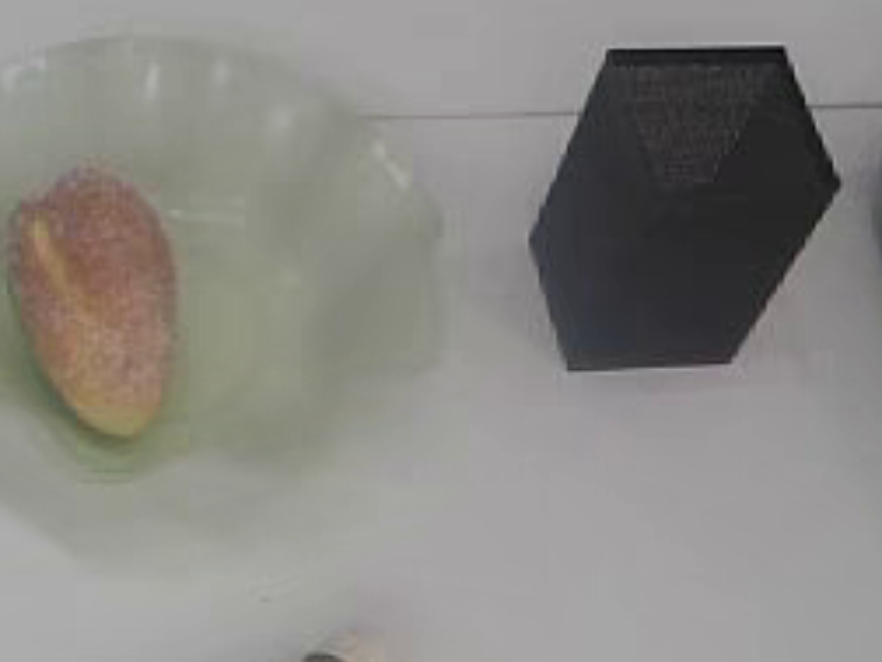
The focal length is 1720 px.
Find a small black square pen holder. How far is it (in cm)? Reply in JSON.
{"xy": [705, 236], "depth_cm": 63.3}
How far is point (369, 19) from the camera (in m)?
0.80
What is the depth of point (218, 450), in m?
0.66
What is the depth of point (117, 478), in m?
0.64
